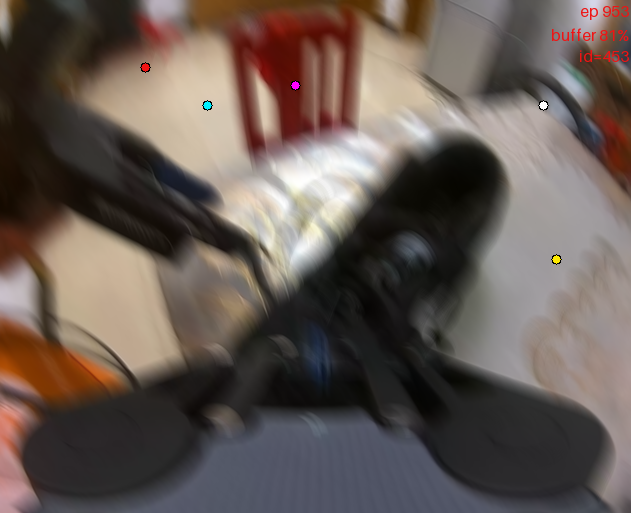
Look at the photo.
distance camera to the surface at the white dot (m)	1.23
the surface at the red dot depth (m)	2.09
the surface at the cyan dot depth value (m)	1.67
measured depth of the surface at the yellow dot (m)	0.29
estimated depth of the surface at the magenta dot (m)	0.70
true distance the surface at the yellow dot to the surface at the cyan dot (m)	1.95
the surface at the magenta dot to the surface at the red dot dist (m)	2.46
